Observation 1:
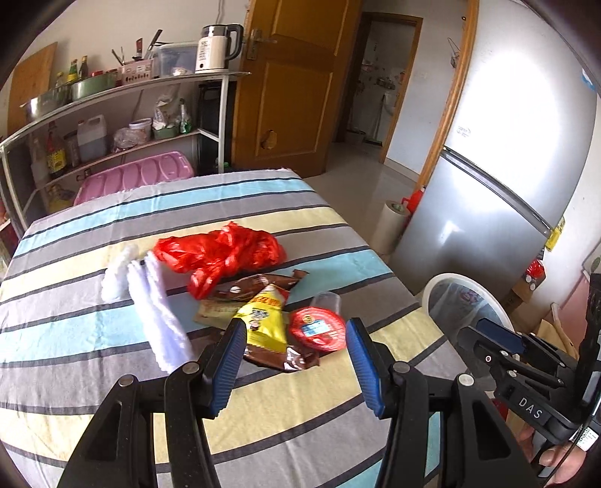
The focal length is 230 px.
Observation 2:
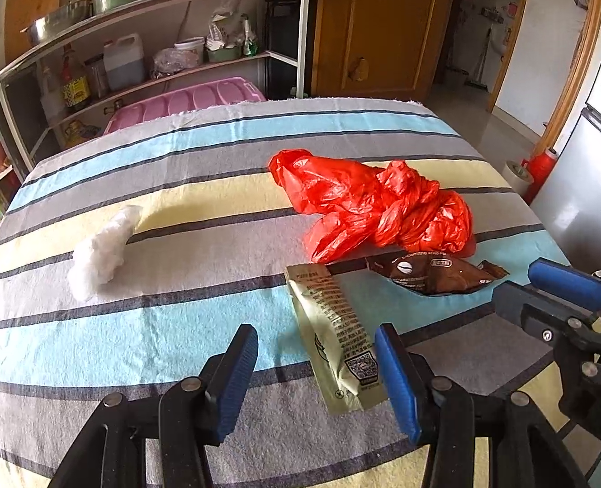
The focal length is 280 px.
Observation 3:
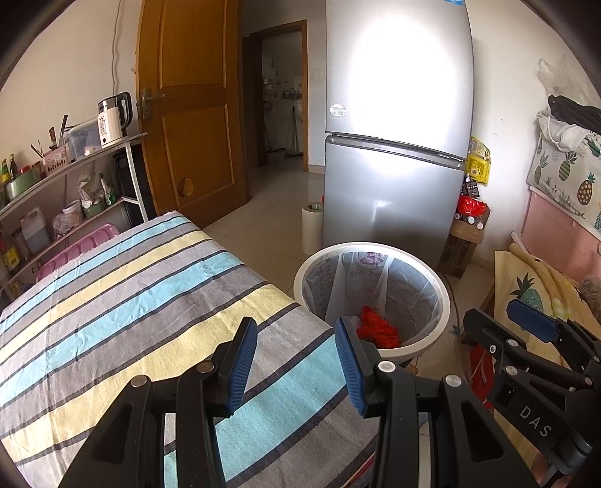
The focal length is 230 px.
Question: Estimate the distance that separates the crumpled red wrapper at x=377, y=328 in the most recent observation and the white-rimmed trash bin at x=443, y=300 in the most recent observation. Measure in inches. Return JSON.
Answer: {"result_in": 5.2}

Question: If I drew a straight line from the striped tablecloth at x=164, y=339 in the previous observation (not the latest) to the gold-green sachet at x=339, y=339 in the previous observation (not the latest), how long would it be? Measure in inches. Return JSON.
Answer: {"result_in": 3.6}

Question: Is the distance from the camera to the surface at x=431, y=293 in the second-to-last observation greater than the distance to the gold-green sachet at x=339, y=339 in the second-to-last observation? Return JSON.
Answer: {"result": true}

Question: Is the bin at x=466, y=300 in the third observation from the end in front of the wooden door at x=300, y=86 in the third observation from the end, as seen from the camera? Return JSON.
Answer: {"result": true}

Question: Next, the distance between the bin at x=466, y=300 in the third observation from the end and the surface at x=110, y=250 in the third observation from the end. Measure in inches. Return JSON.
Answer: {"result_in": 23.9}

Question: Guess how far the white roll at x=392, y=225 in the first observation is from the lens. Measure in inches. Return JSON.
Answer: {"result_in": 39.9}

